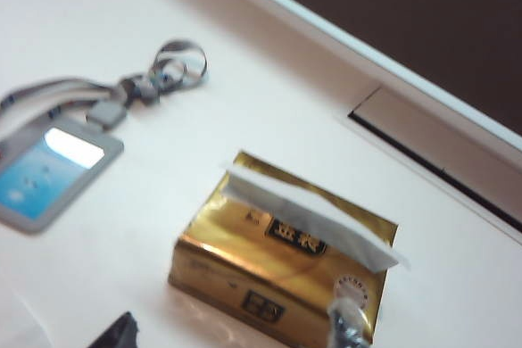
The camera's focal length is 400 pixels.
Q: If the hand keeps moving straight where it points, how far until the fingertips are level with the tissue box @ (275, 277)? Measure in m. Roughly is fine.
A: Roughly 0.11 metres
